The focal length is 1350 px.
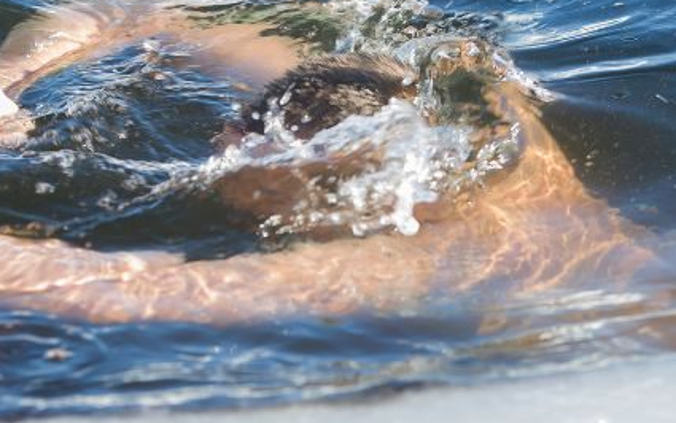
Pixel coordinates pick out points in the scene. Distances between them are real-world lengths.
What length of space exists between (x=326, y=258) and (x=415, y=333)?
304mm

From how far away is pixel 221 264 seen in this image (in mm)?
2670

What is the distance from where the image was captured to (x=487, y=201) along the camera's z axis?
2.92 metres

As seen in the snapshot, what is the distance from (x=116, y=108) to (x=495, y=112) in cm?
100

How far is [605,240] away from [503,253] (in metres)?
0.22

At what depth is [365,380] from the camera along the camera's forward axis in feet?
7.58

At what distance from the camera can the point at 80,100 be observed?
3.55 metres

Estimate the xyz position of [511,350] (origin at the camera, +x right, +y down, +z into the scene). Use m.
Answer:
(0.31, 0.25, 2.43)

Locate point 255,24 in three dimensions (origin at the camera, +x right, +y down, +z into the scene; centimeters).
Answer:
(-25, -56, 403)

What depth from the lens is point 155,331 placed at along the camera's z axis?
2477mm

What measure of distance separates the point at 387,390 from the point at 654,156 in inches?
47.2

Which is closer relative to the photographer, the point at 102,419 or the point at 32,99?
the point at 102,419

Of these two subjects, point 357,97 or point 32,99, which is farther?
point 32,99

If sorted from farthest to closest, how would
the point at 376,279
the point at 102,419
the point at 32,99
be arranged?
the point at 32,99 → the point at 376,279 → the point at 102,419

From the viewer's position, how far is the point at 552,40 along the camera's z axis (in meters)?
3.89

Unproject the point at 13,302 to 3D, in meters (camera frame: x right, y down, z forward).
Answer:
(-0.61, 0.17, 2.52)

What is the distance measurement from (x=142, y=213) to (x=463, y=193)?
0.71 metres

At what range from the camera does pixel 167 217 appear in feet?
9.78

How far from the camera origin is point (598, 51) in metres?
3.77

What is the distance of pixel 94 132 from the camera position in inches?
133

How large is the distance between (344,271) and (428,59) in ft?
3.29

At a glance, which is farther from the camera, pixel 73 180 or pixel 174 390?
pixel 73 180

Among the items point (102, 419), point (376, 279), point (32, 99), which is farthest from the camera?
point (32, 99)
